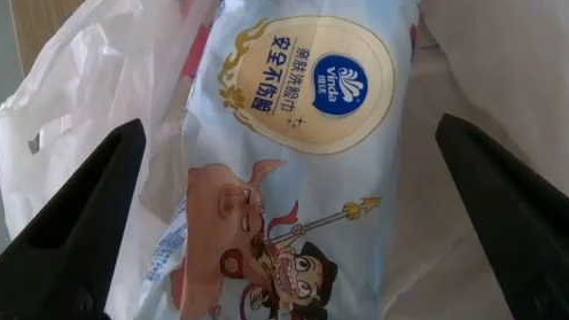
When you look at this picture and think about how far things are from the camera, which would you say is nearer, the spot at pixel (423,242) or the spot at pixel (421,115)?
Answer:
The spot at pixel (423,242)
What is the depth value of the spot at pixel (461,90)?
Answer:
Around 25.0cm
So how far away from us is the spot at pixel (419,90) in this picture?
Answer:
Around 24.9cm
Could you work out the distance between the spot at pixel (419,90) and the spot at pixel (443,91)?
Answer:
Around 1.6cm
